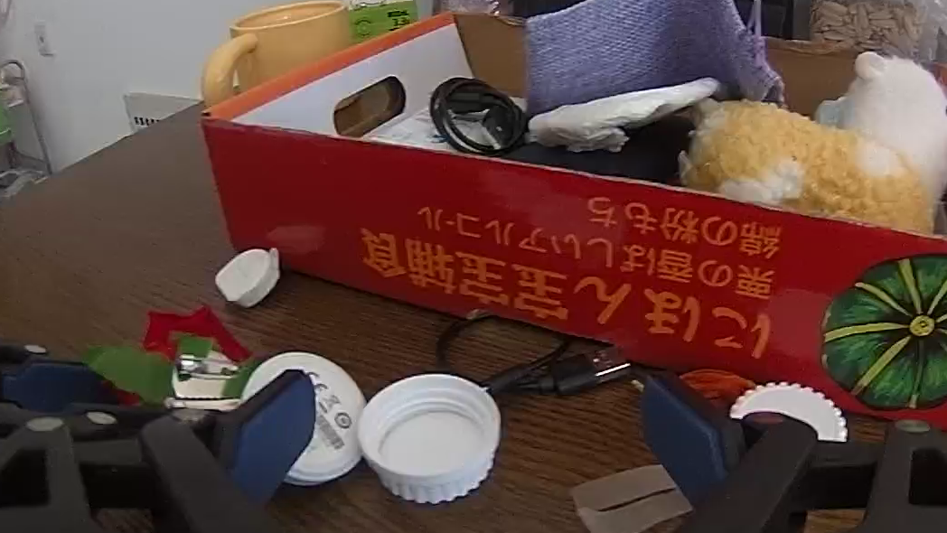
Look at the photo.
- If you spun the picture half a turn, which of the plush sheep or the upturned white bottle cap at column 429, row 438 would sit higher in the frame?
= the upturned white bottle cap
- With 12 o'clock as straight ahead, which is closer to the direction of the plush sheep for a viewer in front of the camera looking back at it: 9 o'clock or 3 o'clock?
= 9 o'clock
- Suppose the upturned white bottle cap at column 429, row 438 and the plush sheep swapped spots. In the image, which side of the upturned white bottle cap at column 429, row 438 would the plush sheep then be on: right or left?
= left
